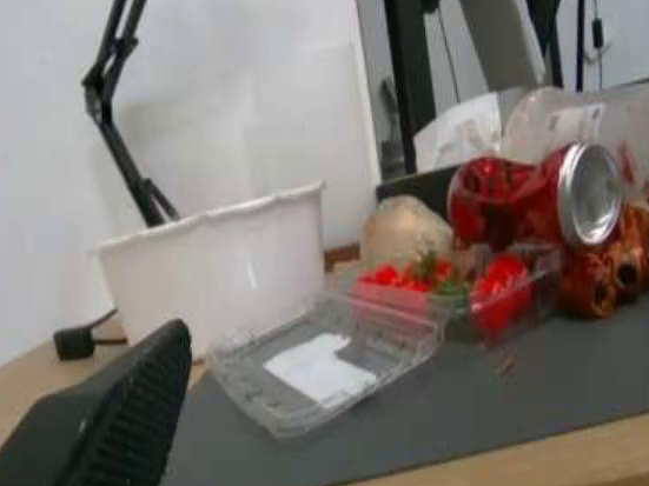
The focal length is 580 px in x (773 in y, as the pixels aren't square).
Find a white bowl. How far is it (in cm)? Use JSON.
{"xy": [229, 270], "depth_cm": 47.8}
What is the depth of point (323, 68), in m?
0.779
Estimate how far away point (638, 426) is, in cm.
23.6
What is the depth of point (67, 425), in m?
0.085
